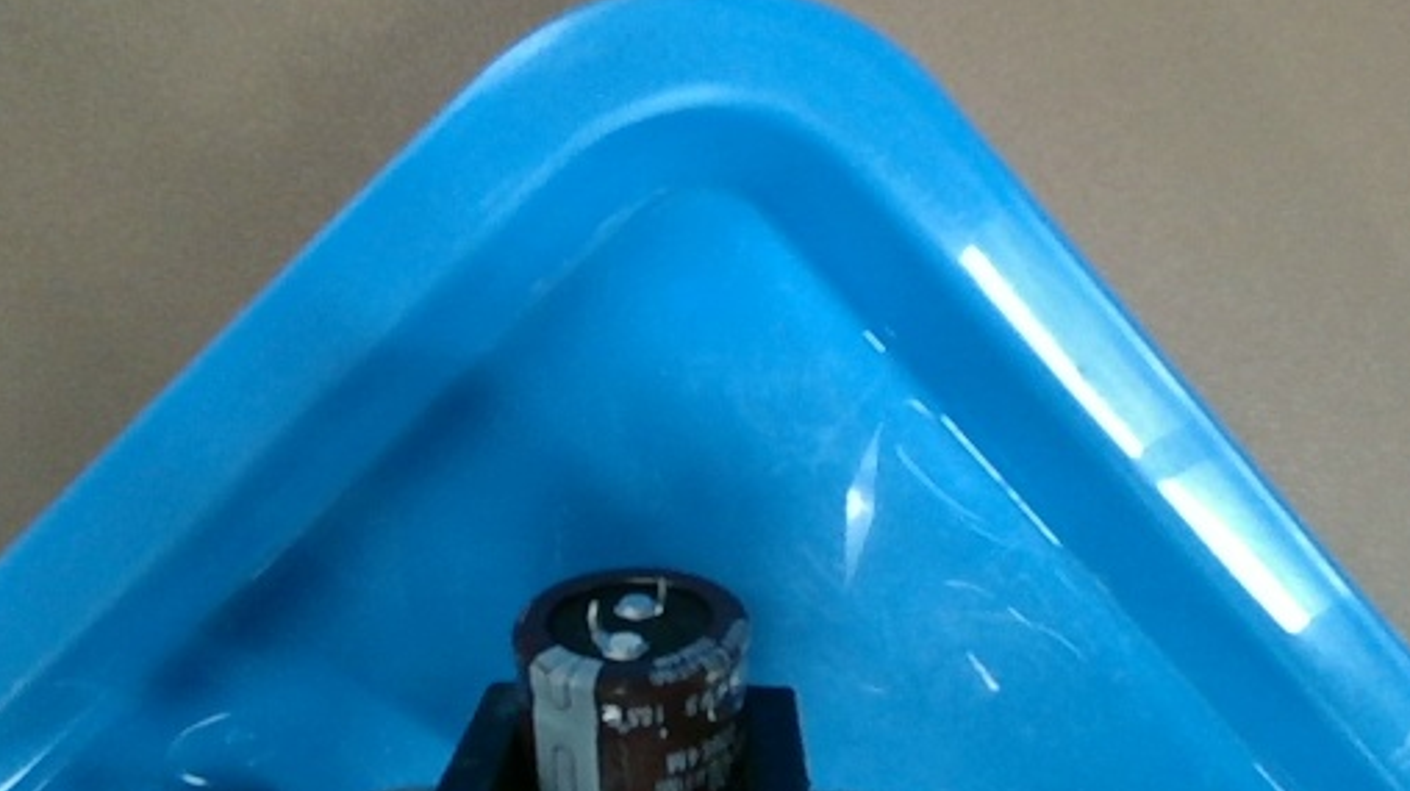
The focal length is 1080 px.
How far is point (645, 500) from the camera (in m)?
0.157
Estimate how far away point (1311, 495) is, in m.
0.166
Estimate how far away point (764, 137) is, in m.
0.125
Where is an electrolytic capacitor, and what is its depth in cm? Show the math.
Position in the image: (634, 778)
Edge pixels: (532, 779), (743, 777)
Size in pixels = √((743 - 532)² + (779 - 777)²) = 211 px
Real size ≈ 2.6 cm
Depth = focal length × real size / size in pixels = 1080 × 2.6 / 211 = 13.3 cm
